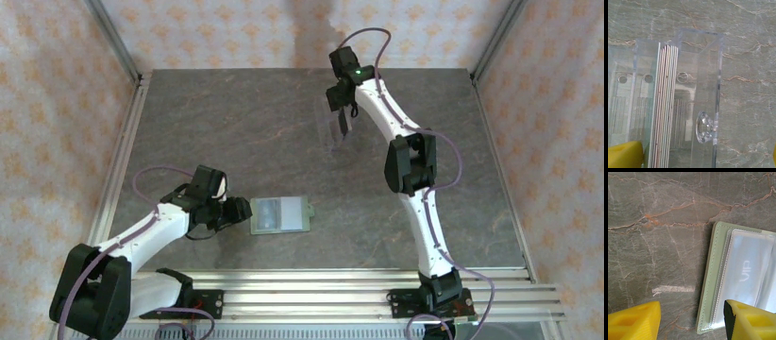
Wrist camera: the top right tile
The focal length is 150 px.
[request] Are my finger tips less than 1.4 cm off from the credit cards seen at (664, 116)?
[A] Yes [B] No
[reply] B
